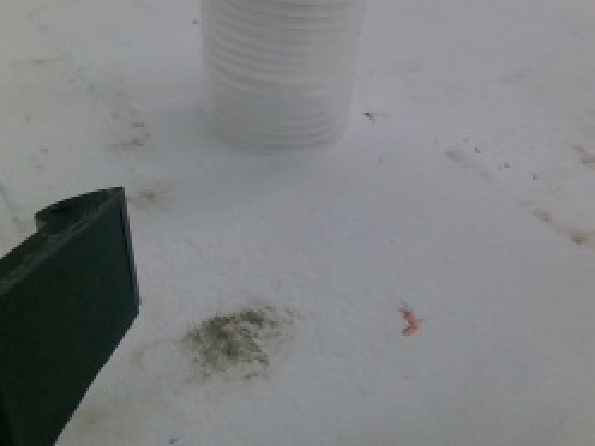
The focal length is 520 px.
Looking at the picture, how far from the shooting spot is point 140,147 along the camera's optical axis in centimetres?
22.9

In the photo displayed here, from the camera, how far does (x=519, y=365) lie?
15.7cm

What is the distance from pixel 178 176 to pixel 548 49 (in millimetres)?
326

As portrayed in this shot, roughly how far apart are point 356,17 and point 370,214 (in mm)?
83

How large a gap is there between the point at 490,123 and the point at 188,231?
0.183 m

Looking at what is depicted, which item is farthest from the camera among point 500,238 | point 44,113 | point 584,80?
point 584,80

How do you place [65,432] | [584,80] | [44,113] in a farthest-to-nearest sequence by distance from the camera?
[584,80] > [44,113] > [65,432]

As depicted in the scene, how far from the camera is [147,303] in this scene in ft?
0.538

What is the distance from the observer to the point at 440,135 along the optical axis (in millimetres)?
265

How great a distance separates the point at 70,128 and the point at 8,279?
7.45 inches

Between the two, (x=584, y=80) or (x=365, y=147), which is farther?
(x=584, y=80)

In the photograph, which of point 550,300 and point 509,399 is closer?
point 509,399

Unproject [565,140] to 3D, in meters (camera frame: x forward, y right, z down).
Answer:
(0.274, 0.147, -0.045)

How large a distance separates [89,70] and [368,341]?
21.5 cm

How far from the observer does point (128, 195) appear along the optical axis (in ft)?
0.667

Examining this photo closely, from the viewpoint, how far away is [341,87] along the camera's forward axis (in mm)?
231

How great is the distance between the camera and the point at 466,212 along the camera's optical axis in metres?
0.216

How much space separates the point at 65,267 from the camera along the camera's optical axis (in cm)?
7.5

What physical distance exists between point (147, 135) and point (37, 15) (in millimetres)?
165

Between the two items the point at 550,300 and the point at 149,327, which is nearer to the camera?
the point at 149,327

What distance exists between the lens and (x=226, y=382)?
0.476ft

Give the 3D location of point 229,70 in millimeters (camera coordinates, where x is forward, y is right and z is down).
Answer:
(220, -28, -65)

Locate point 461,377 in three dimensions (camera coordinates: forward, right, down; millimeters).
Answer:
(153, 49, 46)
